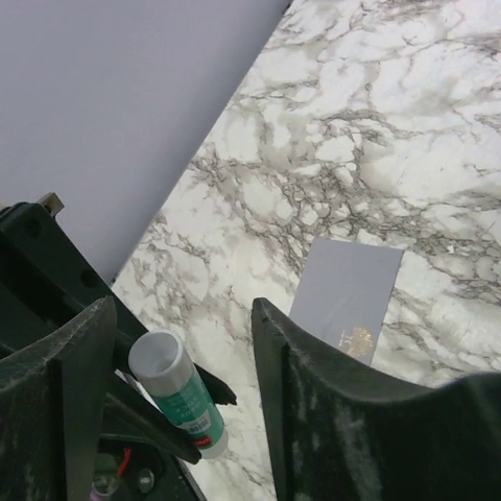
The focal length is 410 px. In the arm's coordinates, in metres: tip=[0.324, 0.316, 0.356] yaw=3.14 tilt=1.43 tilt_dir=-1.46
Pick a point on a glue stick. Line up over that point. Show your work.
Glue stick: at (159, 360)
Where the gripper would land: (432, 412)
Gap right in the image ≈ -0.003 m
Gap up in the image ≈ -0.021 m (measured parallel to the ground, though from here the point appears above the landing spot)
Image right, in the arm's axes = (cos(yaw), sin(yaw)) = (cos(3.14), sin(3.14)) = (-1.000, 0.002)
Image up, in the arm's axes = (-sin(yaw), cos(yaw)) = (-0.002, -1.000)
Move = gap right · image right + gap up · image up = -0.003 · (-1.000, 0.002) + (-0.021) · (-0.002, -1.000) = (0.003, 0.021) m
Target = tip + move = (0.324, 0.316) + (0.003, 0.021) = (0.327, 0.337) m
Distance to move = √(0.003² + 0.021²) = 0.021 m
Lined up before moving (within 0.02 m)? 0.021 ≥ 0.02, so no
